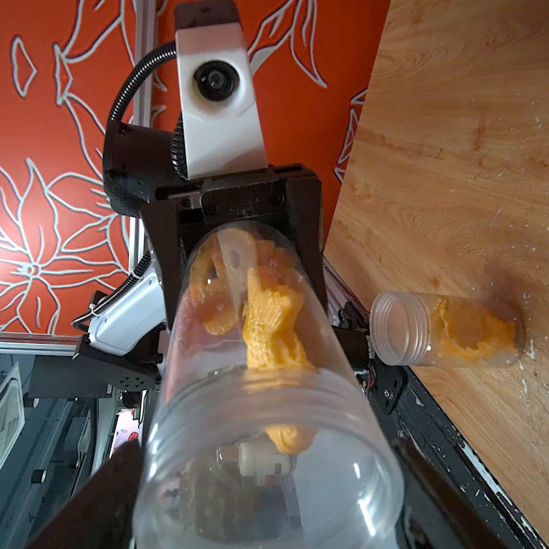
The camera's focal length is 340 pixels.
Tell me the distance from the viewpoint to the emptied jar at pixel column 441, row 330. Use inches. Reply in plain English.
About 11.9 inches from the camera.
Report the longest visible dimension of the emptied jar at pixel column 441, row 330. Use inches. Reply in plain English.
5.6 inches or so.
